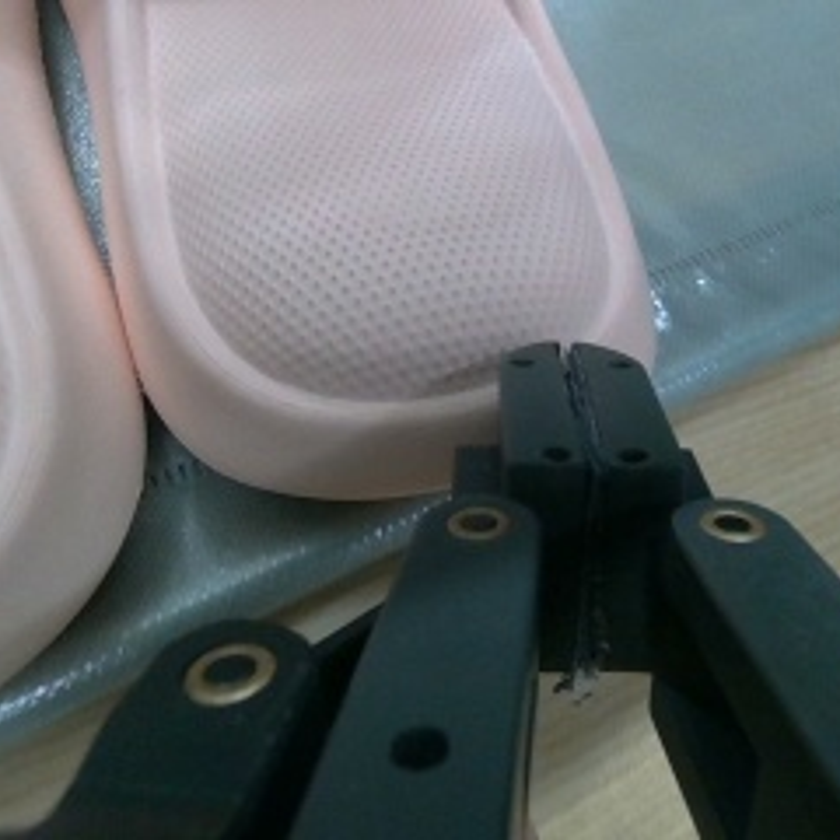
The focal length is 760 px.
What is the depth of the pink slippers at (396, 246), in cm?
12.1
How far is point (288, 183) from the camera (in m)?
0.123
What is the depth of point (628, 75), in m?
0.195
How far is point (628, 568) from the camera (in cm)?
8.2
